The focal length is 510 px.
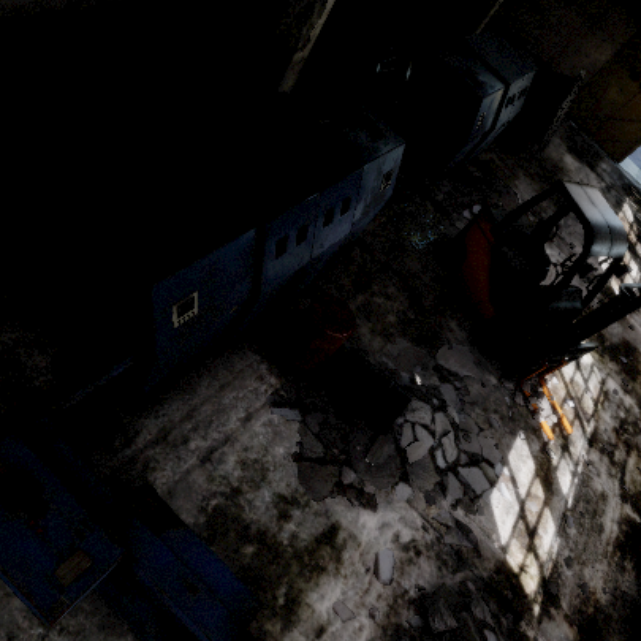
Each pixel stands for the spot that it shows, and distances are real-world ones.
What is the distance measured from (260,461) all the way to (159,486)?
4.01 ft

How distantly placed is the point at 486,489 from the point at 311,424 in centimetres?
285

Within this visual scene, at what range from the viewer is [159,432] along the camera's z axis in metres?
5.24

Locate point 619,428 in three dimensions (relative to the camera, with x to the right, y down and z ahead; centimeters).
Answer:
(550, 209, 987)

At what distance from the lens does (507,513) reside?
23.6 feet

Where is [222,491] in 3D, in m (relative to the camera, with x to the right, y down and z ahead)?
(-1.08, 1.87, 5.23)

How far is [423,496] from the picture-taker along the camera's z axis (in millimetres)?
6584

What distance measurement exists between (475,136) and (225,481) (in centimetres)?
915

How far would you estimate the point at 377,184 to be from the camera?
7.62 metres

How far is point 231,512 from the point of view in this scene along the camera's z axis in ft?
16.9

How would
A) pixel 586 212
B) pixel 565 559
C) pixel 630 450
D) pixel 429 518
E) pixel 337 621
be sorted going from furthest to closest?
pixel 630 450
pixel 586 212
pixel 565 559
pixel 429 518
pixel 337 621

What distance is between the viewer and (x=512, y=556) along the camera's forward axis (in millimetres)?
6776

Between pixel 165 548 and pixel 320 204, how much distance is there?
4183 mm

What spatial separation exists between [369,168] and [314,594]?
5331mm

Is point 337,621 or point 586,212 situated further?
point 586,212

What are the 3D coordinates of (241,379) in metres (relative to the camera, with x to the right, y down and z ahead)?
(-1.01, 0.76, 6.19)

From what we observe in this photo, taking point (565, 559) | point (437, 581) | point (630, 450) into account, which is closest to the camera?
point (437, 581)

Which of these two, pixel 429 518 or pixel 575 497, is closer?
pixel 429 518

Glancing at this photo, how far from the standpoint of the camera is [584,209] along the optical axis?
8146mm

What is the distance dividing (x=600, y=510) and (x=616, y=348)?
4476 millimetres

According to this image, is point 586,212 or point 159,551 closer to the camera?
point 159,551

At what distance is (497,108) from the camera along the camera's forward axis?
1189cm

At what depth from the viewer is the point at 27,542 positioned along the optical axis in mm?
2699
